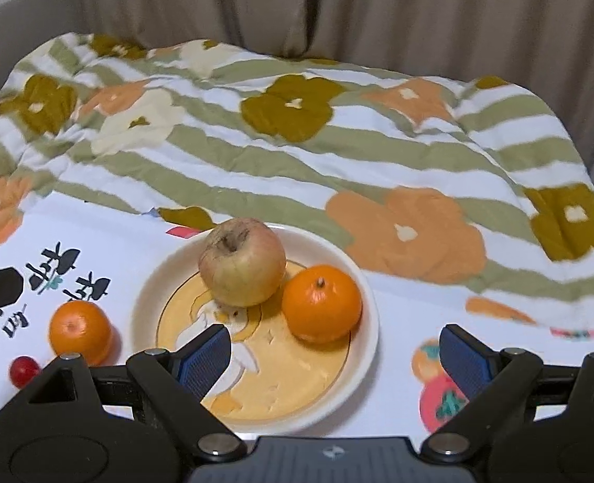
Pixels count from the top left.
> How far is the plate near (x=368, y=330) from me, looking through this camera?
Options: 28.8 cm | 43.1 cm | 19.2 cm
28.8 cm
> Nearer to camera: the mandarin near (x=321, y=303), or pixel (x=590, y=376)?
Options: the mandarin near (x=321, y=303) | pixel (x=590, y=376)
pixel (x=590, y=376)
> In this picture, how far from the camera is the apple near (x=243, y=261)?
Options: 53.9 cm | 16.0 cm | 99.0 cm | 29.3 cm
29.3 cm
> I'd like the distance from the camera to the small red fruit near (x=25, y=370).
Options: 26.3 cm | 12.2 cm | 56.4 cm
26.3 cm
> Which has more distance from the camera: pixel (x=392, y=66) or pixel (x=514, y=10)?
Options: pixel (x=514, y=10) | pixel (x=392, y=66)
pixel (x=392, y=66)
